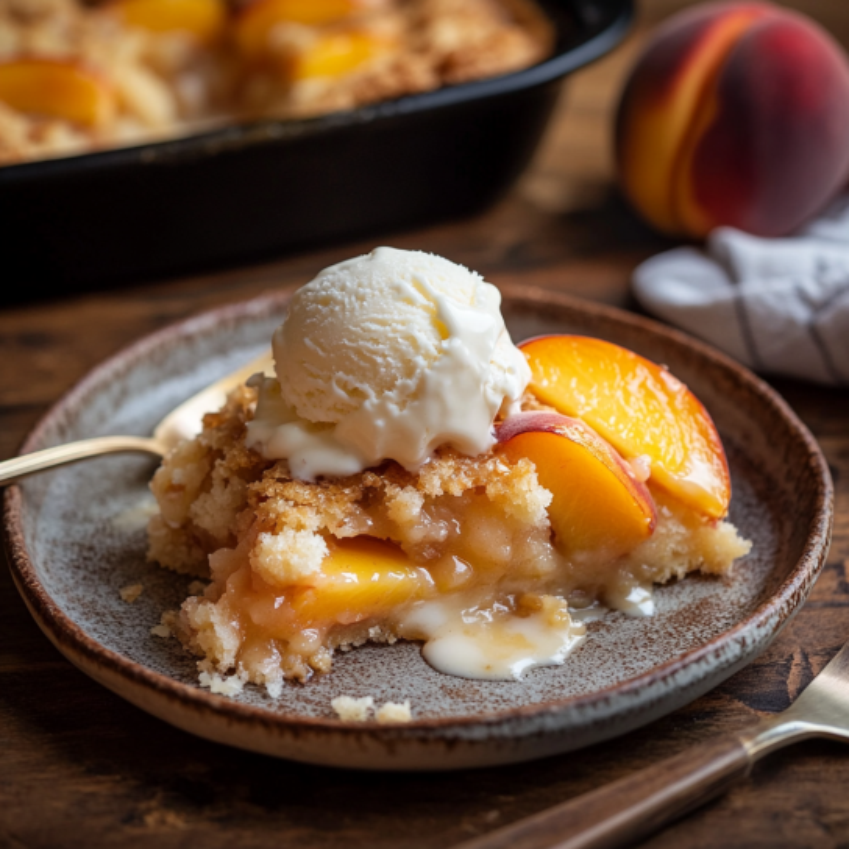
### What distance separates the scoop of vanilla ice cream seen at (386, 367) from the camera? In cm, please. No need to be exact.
About 34 centimeters.

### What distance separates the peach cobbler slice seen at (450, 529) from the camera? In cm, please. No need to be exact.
About 35 centimeters.

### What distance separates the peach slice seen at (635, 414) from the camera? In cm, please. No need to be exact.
About 36 centimeters.

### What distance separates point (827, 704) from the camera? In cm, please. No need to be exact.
About 32 centimeters.

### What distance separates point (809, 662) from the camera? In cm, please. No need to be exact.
About 34 centimeters.

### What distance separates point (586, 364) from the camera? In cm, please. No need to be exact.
About 37 centimeters.

